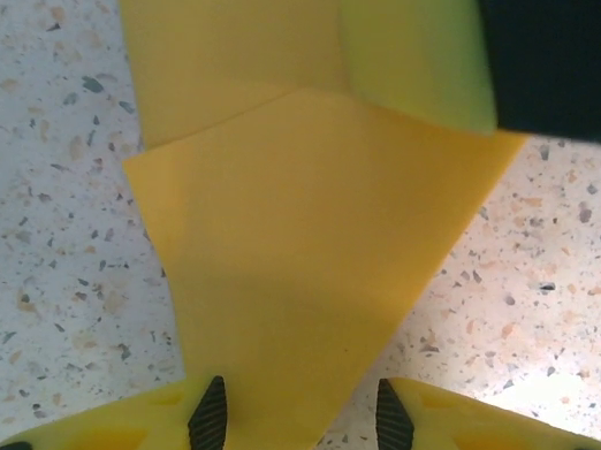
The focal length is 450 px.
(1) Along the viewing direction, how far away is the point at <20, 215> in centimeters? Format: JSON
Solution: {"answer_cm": 10}
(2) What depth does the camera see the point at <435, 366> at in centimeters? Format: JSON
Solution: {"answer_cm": 10}
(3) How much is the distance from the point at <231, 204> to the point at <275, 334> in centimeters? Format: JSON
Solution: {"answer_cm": 3}
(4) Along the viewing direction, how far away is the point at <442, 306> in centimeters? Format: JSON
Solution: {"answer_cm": 10}
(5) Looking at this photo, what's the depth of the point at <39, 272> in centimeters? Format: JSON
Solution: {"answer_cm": 10}
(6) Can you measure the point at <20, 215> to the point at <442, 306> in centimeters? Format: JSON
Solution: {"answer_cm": 10}
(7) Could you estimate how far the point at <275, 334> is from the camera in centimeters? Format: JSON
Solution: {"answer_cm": 10}
